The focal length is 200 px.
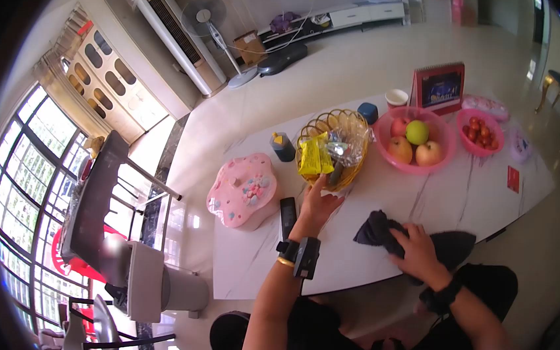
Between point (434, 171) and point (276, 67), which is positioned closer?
point (434, 171)

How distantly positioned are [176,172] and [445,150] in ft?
6.17

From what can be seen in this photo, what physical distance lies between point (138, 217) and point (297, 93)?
192.5cm

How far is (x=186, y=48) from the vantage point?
1722 millimetres

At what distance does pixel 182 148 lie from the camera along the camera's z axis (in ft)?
6.30

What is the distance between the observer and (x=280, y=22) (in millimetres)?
1843

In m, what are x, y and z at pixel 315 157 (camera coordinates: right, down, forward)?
(0.086, -0.044, 0.490)

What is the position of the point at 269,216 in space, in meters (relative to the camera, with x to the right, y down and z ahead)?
(-0.030, 0.116, 0.560)

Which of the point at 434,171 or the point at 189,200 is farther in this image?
the point at 189,200

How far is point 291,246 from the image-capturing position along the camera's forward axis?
0.34 meters

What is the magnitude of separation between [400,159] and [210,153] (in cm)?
153.8

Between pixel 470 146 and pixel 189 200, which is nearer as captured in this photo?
pixel 470 146

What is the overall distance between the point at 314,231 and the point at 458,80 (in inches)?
24.80

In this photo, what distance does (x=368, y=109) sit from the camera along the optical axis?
1.642 ft

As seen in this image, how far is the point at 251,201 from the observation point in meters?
0.51

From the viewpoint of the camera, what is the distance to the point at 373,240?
1.309 feet

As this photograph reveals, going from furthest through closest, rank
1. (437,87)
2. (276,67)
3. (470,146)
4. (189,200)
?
(276,67)
(189,200)
(437,87)
(470,146)

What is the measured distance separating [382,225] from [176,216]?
4689 millimetres

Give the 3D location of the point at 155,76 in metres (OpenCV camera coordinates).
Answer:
(-1.385, -1.075, 1.727)

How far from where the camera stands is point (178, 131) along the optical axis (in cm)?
217.5

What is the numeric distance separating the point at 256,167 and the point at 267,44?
2.22 meters

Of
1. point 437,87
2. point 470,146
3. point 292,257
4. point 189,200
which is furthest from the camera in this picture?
point 189,200

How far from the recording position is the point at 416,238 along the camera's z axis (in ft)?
1.08
